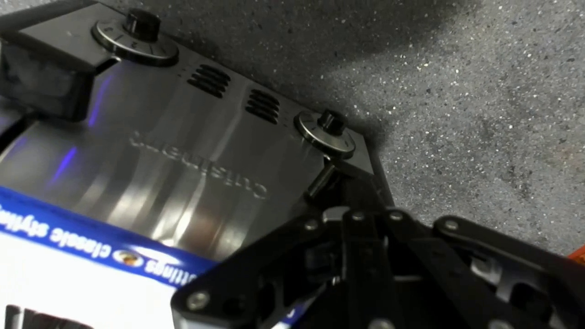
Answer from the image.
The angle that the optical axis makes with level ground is 55 deg.
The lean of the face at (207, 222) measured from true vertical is 18 deg.
